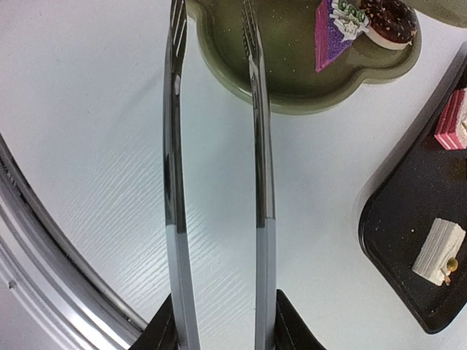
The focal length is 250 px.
Operator: Which side of the frame, left or right, is free of the purple cake?
Robot: left
Operator: If this photo were flipped horizontally, would the purple cake appear on the right or left side of the gripper?
Robot: left
